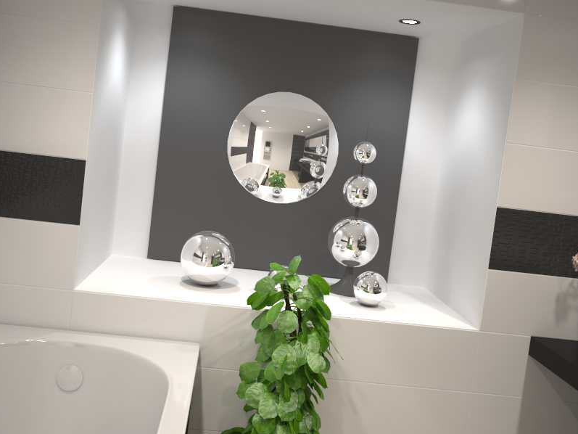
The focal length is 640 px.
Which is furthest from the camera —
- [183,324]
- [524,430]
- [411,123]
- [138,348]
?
[411,123]

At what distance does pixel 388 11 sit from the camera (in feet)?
9.84

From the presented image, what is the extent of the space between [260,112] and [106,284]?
126 centimetres

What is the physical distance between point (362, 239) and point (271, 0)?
4.09ft

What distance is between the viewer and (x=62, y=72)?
2622 millimetres

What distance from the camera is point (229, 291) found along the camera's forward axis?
3055 millimetres

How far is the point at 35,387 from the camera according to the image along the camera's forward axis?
8.48 ft

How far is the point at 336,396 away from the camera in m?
2.89

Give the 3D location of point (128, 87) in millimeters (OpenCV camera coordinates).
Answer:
(-877, -708, 3470)

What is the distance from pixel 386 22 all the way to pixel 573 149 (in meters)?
1.10

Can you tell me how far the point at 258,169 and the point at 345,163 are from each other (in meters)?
0.49

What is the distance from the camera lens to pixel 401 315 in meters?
3.00

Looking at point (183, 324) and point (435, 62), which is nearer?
point (183, 324)

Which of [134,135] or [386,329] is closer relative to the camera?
[386,329]

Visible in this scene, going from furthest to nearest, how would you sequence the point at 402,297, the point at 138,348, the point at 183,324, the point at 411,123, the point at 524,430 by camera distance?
the point at 411,123, the point at 402,297, the point at 524,430, the point at 183,324, the point at 138,348

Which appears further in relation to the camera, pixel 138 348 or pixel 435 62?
pixel 435 62

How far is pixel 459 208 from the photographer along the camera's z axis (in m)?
3.30

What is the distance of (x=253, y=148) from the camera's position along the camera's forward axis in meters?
3.50

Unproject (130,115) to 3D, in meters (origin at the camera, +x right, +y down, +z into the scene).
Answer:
(-0.87, -0.56, 3.49)

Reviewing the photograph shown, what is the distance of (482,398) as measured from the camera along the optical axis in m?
2.94

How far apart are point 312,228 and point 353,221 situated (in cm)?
41

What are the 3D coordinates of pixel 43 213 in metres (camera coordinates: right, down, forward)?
(-1.03, -0.01, 2.69)

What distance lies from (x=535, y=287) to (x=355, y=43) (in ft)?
5.21
